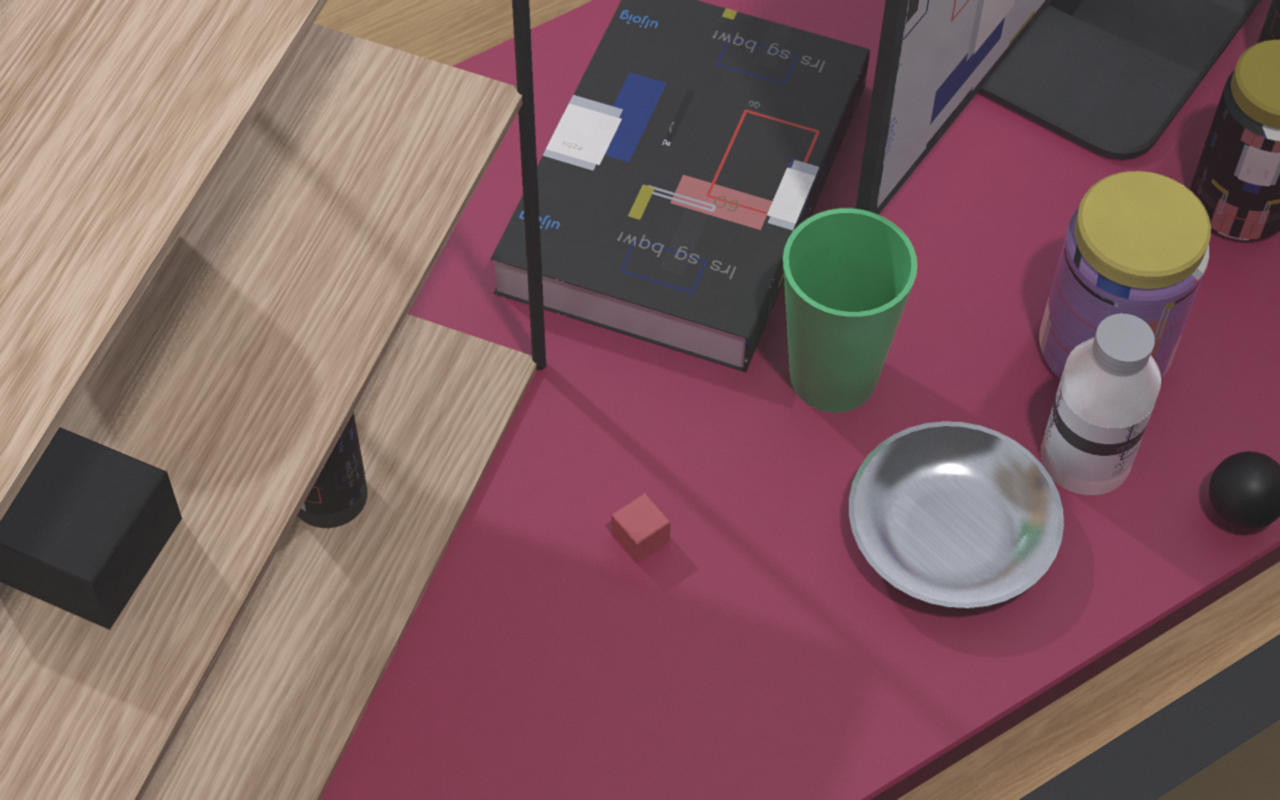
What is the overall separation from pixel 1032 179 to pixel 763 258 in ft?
0.629

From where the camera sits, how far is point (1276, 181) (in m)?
1.310

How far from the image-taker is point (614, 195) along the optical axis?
133.5 cm

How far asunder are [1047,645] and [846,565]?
0.378 ft

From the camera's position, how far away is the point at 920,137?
1249mm

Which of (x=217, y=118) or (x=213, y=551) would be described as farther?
(x=213, y=551)

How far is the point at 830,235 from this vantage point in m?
1.247

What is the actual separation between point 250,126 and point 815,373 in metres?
0.349

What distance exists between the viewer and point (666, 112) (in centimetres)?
136.9

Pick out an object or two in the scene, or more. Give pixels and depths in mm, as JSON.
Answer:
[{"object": "cube", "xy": [640, 528], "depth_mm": 1228}, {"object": "jar", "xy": [1128, 264], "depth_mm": 1204}]

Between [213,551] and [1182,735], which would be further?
[213,551]

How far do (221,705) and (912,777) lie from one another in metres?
0.361

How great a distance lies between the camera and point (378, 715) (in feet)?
3.912

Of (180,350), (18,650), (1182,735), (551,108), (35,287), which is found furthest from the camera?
(551,108)

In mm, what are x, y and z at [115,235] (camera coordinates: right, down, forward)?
(-176, -55, 767)

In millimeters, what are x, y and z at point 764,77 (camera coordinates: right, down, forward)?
(75, -195, 1384)

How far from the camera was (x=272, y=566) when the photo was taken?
123.2 centimetres

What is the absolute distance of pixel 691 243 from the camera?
1316 mm
